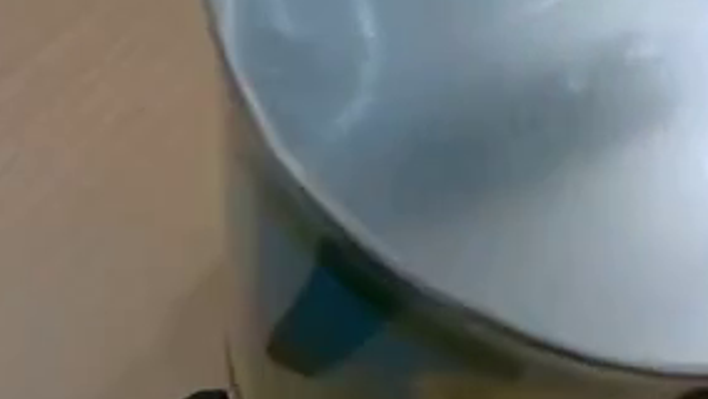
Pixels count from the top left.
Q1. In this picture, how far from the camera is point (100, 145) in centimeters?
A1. About 17 centimetres

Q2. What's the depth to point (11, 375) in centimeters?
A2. About 15 centimetres

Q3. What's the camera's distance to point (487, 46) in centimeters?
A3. About 7 centimetres

